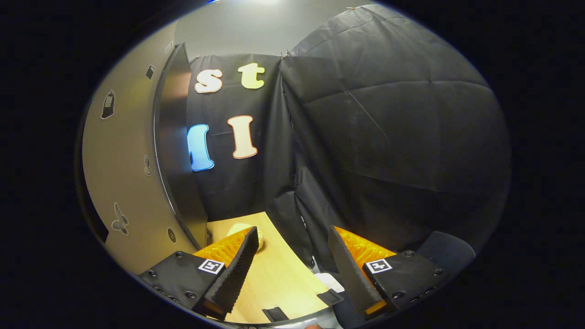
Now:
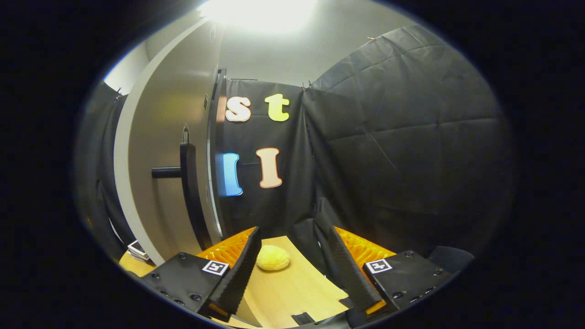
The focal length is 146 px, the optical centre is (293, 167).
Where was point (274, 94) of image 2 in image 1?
[249, 63]
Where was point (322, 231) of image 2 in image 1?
[306, 207]
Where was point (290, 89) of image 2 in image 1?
[267, 59]
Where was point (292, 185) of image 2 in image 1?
[269, 155]
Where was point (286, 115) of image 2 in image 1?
[261, 82]
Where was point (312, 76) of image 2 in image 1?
[290, 45]
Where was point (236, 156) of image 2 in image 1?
[205, 127]
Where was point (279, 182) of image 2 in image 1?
[253, 151]
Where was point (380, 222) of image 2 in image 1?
[365, 195]
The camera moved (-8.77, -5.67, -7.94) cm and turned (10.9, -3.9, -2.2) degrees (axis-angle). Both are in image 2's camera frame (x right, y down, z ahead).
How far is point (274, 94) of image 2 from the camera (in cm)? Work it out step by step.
Same point in image 1: (249, 63)
Lens distortion: too large to triangulate
Estimated depth: about 106.4 cm
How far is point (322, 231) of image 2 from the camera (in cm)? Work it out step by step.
Same point in image 1: (306, 207)
Lens distortion: too large to triangulate
Estimated depth: about 94.9 cm
